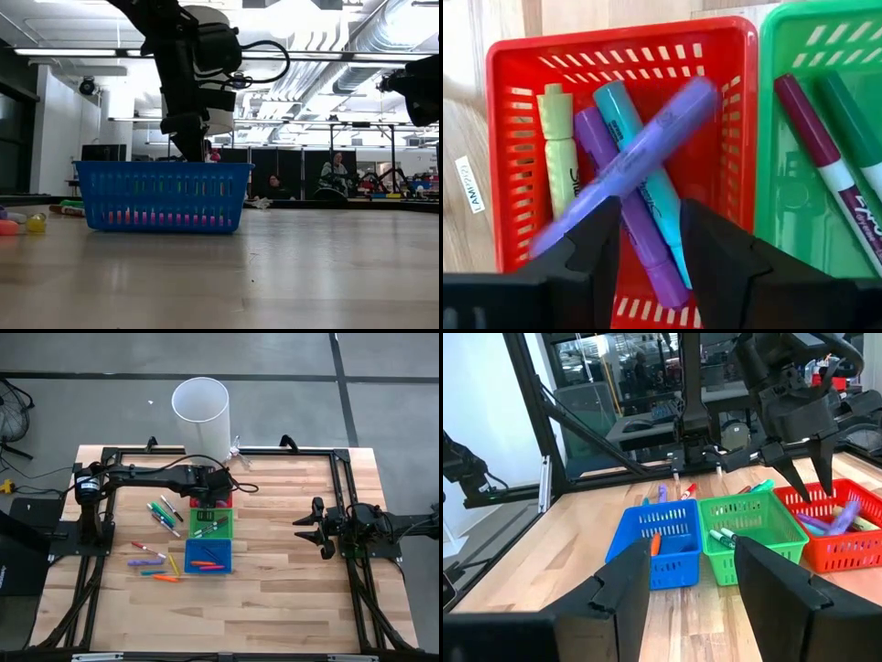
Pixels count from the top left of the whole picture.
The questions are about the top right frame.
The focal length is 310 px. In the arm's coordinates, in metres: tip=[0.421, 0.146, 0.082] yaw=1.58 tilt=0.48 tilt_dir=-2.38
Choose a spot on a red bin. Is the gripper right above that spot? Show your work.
Red bin: pixel (505, 137)
Where the gripper would land: (684, 192)
Offset right in the picture ~ -0.078 m
Offset up in the picture ~ 0.030 m
Picture right, in the arm's axes = (cos(yaw), sin(yaw)) = (cos(1.58), sin(1.58)) = (-0.009, 1.000)
Picture up, in the arm's axes = (-sin(yaw), cos(yaw)) = (-1.000, -0.009)
Move = offset right * picture right + offset up * picture up = -0.078 * (-0.009, 1.000) + 0.030 * (-1.000, -0.009) = (-0.029, -0.078) m
Goal = tip + move = (0.421, 0.146) + (-0.029, -0.078) = (0.392, 0.068) m
Length of the move = sqrt((-0.029)**2 + (-0.078)**2) = 0.083 m
Lined up (within 0.02 m)? 0.083 >= 0.02, so no
